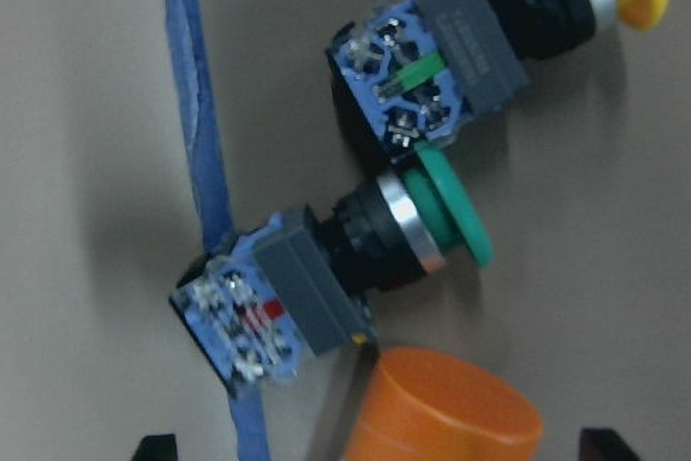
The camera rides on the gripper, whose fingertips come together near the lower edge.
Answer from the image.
Q: What's the sideways correction so the jaws line up with the orange plastic cylinder at <430, 448>?
A: 1.4 cm to the right.
